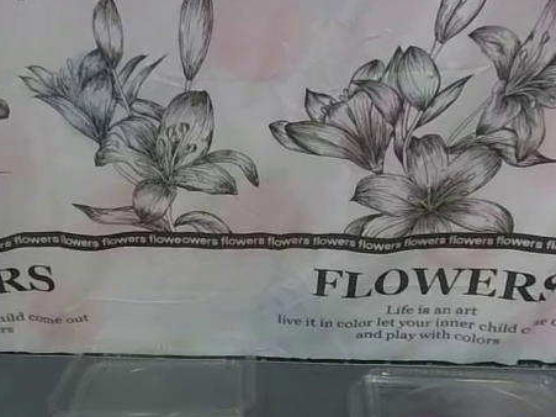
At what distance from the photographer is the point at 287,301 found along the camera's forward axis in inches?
29.16

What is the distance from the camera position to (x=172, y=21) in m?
0.603

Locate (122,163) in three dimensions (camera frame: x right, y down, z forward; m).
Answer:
(-0.169, -0.053, 0.659)

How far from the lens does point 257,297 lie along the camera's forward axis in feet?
2.442

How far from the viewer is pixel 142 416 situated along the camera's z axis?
642 millimetres

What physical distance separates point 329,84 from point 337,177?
109 millimetres

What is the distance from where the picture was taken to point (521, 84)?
0.642m

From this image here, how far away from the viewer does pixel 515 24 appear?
61.2 centimetres

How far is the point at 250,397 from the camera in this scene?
2.156 feet

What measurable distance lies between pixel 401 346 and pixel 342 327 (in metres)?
0.087

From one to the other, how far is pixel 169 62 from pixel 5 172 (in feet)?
0.740

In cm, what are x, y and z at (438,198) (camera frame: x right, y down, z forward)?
(17.9, -1.1, 68.5)

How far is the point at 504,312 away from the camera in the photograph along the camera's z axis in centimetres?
74.4

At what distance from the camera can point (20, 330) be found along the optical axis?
762 mm

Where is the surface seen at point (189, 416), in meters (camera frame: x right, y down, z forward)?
(-0.099, 0.257, 0.635)
